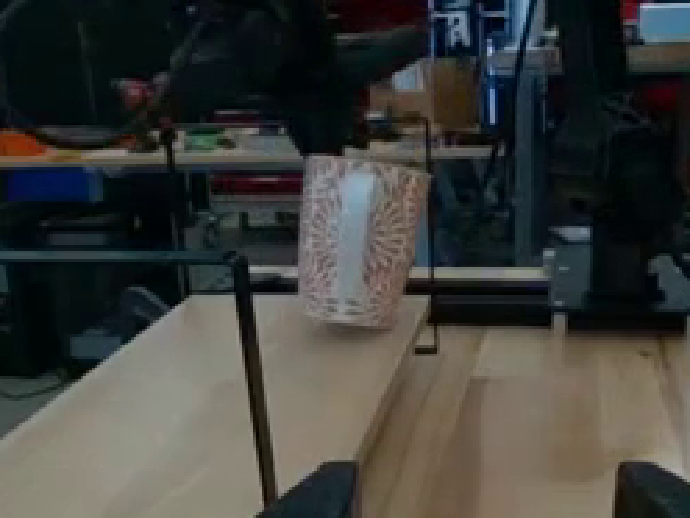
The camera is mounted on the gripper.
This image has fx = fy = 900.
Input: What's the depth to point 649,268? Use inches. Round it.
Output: 30 inches
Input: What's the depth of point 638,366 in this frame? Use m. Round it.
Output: 0.65 meters
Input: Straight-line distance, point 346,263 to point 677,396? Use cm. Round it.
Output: 24 centimeters
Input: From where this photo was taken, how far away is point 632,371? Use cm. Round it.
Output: 64 centimeters
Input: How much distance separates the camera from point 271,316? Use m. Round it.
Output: 0.68 meters
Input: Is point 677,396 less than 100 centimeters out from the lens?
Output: Yes
